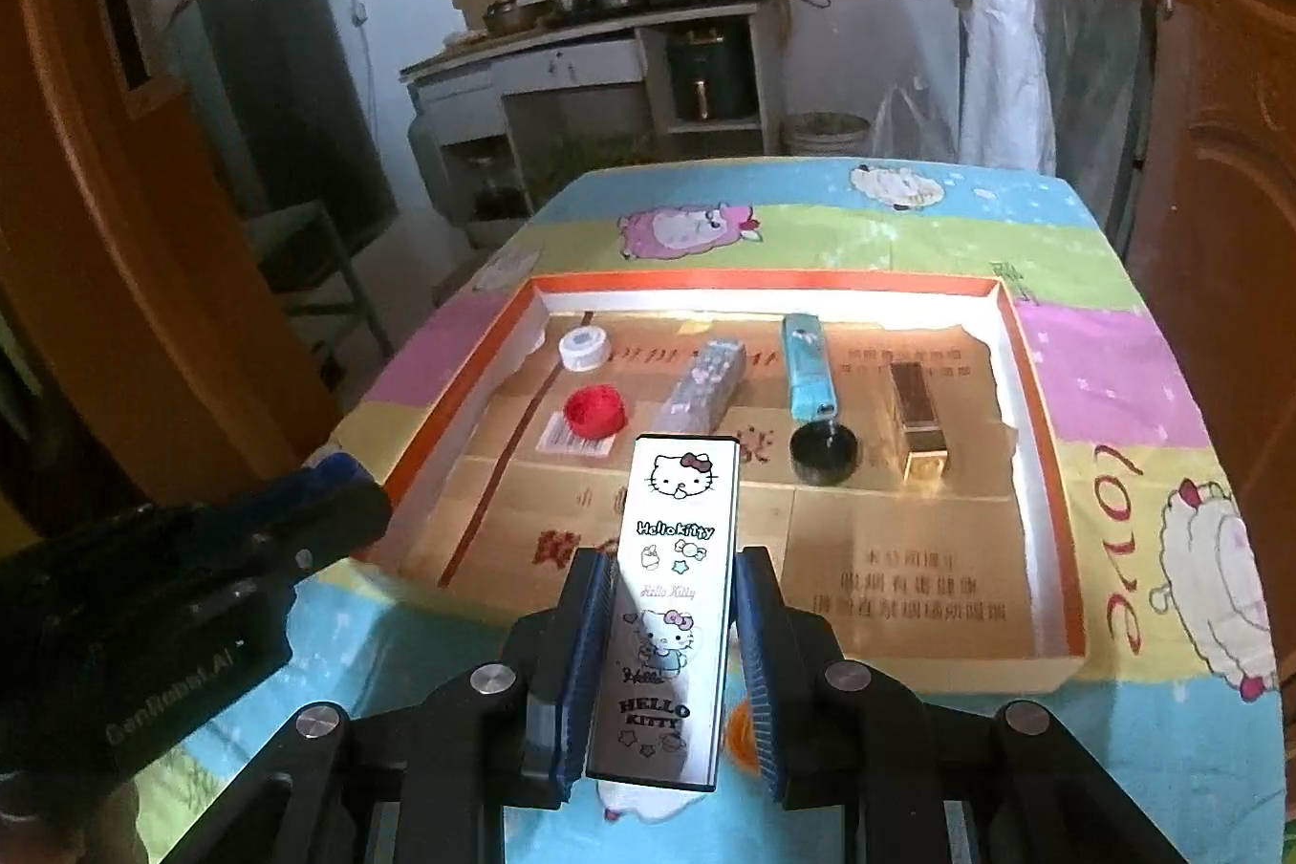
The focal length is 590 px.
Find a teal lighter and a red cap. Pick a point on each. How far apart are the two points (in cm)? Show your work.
Teal lighter: pixel (810, 389), depth ~ 28.1 cm
Red cap: pixel (593, 410), depth ~ 29.8 cm
Difference in the image plane ~ 10.8 cm
Depth difference = 29.8 - 28.1 = 1.7 cm
Distance = sqrt(difference in the image plane**2 + depth difference**2) = sqrt(10.8**2 + 1.7**2) = 10.9 cm
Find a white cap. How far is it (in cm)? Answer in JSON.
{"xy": [582, 350], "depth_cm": 33.9}
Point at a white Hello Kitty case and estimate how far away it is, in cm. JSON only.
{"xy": [657, 725], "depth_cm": 10.1}
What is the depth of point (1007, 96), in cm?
102.2
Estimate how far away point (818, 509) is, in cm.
24.5
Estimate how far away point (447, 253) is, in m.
2.138
